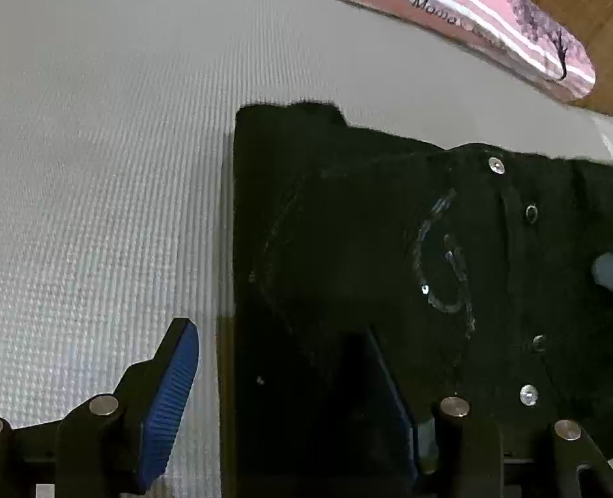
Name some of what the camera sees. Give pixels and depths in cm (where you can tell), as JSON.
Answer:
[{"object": "folded black pants", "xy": [380, 252]}, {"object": "white bed sheet", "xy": [14, 172], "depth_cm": 16.5}]

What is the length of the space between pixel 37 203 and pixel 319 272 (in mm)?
139

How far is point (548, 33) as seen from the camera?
1.533 feet

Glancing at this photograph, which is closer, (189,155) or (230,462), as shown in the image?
(230,462)

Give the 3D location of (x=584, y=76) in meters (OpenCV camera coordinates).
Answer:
(0.451, -0.262, 0.485)

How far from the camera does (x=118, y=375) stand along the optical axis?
5.82 inches

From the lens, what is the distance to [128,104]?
212mm

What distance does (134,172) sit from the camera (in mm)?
194

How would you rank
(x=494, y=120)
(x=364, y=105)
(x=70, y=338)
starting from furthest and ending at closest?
1. (x=494, y=120)
2. (x=364, y=105)
3. (x=70, y=338)

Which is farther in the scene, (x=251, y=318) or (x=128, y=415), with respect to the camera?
(x=251, y=318)

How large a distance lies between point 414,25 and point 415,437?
0.477 metres

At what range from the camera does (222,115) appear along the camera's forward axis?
0.772ft

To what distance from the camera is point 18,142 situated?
17.2 centimetres

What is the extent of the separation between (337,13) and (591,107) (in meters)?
0.719

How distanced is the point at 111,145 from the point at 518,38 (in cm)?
52.2

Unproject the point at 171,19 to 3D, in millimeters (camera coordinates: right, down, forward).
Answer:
(-104, -179, 264)

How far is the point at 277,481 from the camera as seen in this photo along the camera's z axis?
0.125 meters

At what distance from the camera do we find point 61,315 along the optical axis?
0.486 feet
